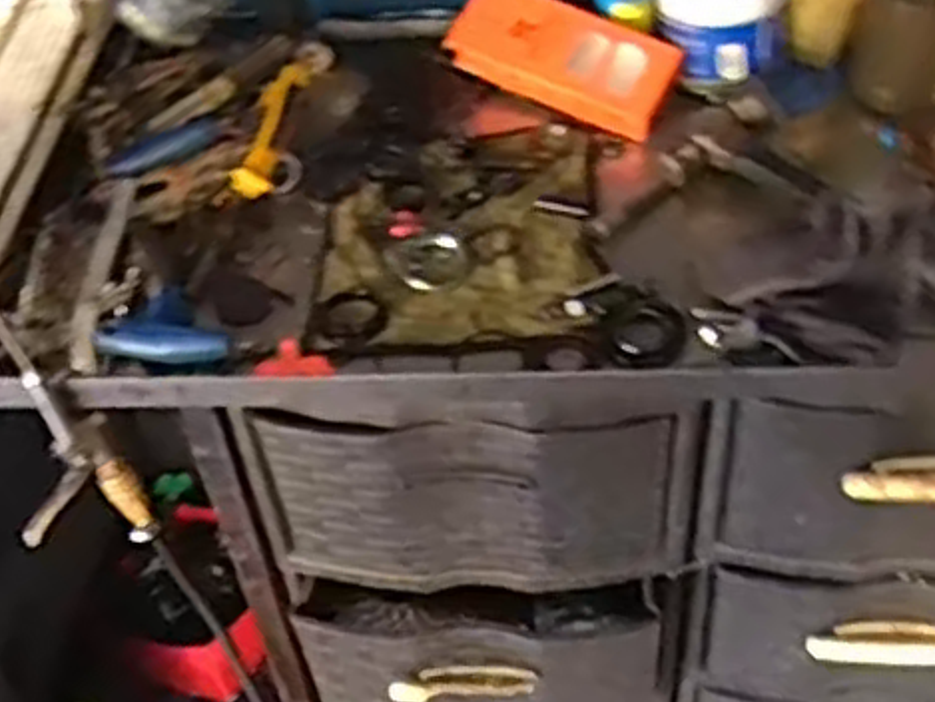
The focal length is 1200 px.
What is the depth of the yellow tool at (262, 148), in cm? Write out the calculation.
Edges: (299, 61), (244, 198)
Actual size across the line of sight ≈ 11.2 cm
Size in the image = √((299 − 244)² + (198 − 61)²) = 148 px
Depth = focal length × actual size / size in the image = 1200 × 11.2 / 148 = 90.8 cm
